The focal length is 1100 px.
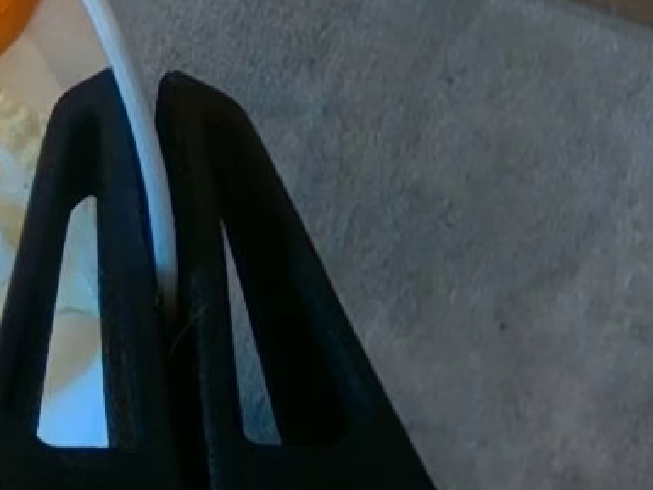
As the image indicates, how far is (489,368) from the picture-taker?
0.801 meters

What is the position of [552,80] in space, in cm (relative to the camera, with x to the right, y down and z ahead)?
(14.1, -10.9, 75.6)

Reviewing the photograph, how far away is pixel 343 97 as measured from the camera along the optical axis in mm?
742

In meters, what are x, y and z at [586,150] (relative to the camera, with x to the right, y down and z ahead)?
(0.163, -0.064, 0.770)

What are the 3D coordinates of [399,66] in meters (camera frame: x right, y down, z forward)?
(0.045, -0.118, 0.742)

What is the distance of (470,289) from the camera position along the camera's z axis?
2.573ft

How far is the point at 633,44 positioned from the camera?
756 millimetres

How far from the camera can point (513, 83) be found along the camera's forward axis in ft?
2.472

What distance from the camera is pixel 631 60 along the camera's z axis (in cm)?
75.9

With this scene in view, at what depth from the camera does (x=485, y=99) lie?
2.474 ft

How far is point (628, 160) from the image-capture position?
0.774m

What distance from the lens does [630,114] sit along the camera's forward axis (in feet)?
2.516
